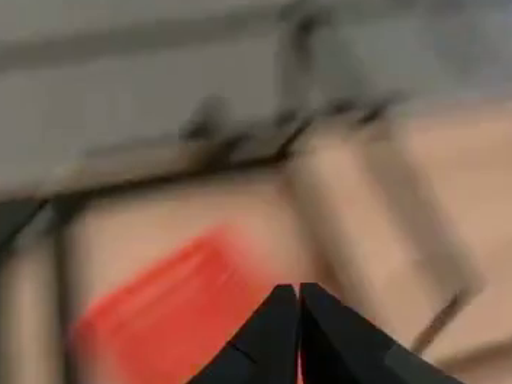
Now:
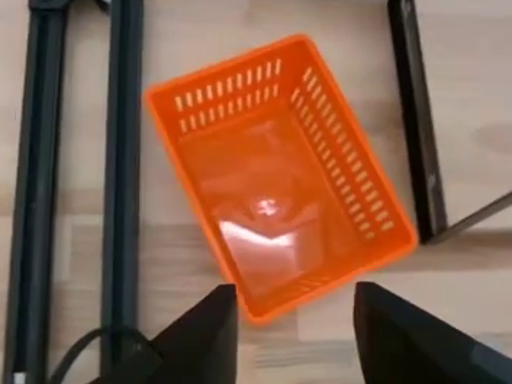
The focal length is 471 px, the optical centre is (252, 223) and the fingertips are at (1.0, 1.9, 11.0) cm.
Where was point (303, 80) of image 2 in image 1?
[226, 268]
